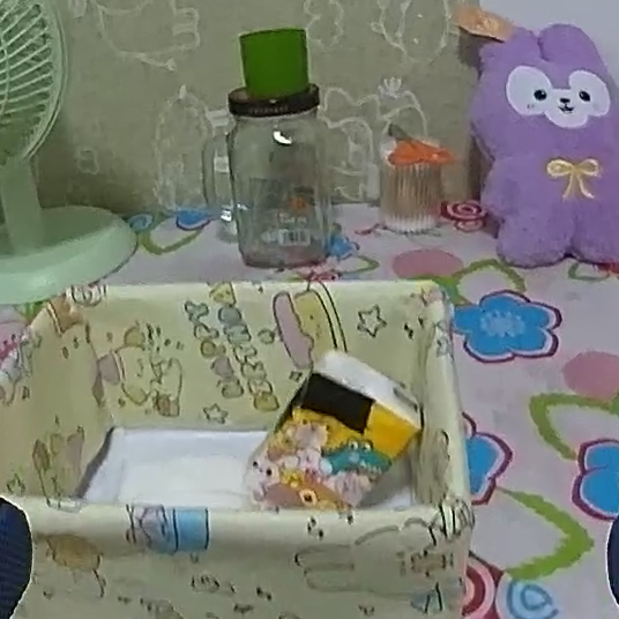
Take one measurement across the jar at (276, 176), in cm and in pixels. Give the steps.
Physical size ≈ 7.2 cm
Edges: (231, 180), (325, 172)
Size in the image = √((325 - 231)² + (180 - 172)²) = 94 px
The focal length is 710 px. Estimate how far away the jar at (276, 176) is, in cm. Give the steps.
Distance = focal length · physical size / size in the image = 710 · 7.2 / 94 = 54.4 cm
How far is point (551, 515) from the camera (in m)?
0.326
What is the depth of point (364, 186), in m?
0.691
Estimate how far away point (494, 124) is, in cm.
56.5
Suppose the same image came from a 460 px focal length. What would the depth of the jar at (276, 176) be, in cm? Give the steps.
Distance = focal length · physical size / size in the image = 460 · 7.2 / 94 = 35.2 cm
